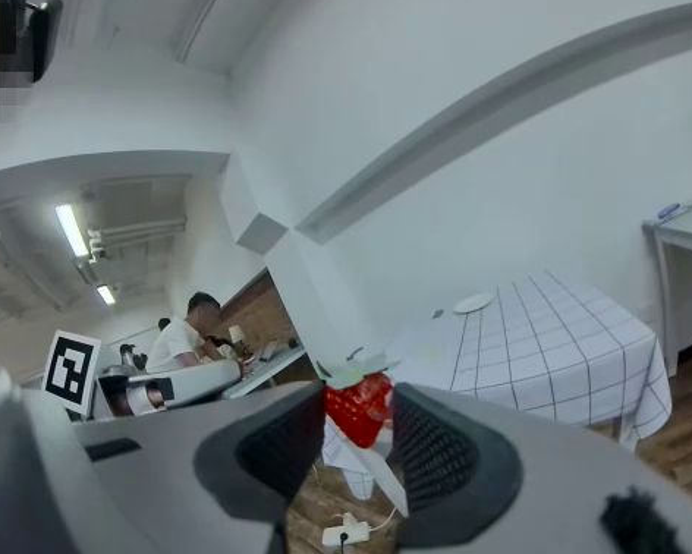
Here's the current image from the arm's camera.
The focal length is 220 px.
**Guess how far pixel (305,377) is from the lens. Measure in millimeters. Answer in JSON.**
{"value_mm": 1936}

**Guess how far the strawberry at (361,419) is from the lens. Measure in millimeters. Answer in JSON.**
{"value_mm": 102}

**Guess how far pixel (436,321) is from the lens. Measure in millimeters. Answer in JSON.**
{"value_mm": 782}

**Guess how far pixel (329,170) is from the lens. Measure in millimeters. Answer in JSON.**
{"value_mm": 1042}

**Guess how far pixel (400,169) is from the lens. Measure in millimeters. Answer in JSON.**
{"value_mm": 969}

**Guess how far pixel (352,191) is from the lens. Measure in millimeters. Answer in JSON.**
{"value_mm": 1148}

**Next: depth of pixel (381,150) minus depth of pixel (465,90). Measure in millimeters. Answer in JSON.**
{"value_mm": 265}

